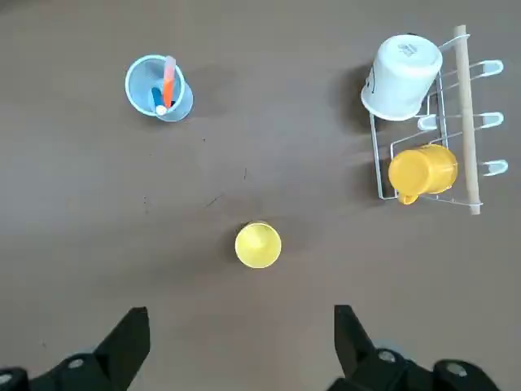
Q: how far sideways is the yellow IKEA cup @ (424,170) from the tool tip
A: right: 23.0 centimeters
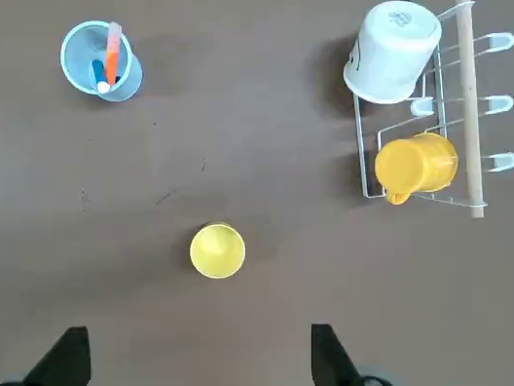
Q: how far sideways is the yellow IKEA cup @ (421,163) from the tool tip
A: right: 23.0 centimeters
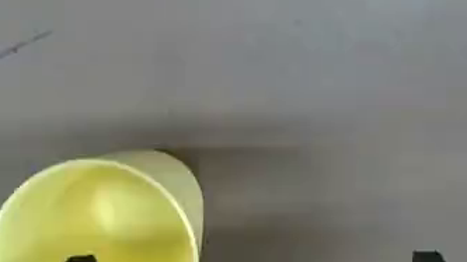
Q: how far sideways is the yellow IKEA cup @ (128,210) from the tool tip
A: left: 6.9 centimeters
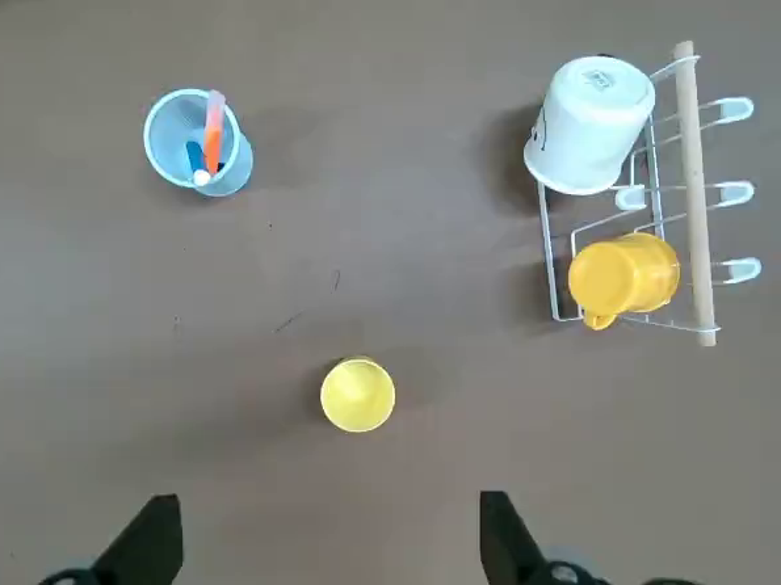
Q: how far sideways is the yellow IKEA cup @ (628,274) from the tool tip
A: right: 23.1 centimeters
